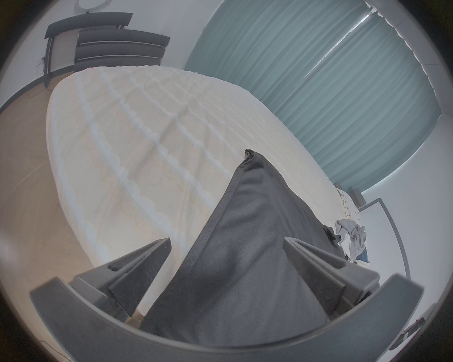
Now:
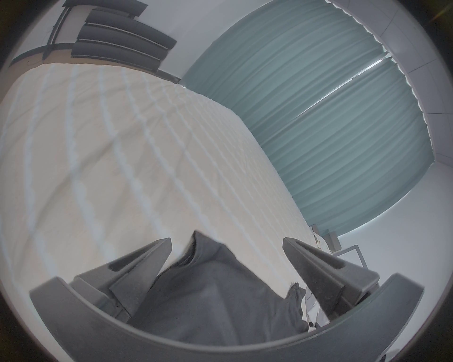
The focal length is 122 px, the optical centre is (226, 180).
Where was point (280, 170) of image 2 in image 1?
[296, 134]
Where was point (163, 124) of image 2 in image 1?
[206, 99]
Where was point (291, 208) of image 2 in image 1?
[311, 162]
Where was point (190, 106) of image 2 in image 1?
[213, 87]
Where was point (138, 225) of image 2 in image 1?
[218, 145]
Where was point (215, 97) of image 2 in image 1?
[221, 78]
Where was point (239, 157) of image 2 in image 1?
[259, 119]
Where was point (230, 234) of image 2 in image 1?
[268, 160]
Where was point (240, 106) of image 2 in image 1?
[247, 81]
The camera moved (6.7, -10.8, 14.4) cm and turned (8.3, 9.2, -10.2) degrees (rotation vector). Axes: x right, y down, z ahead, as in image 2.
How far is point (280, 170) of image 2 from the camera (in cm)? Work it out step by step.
Same point in image 1: (296, 134)
Lens distortion: too large to triangulate
Depth by eye ≈ 139.1 cm
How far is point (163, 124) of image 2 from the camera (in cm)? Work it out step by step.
Same point in image 1: (206, 99)
Lens distortion: too large to triangulate
Depth by eye ≈ 26.8 cm
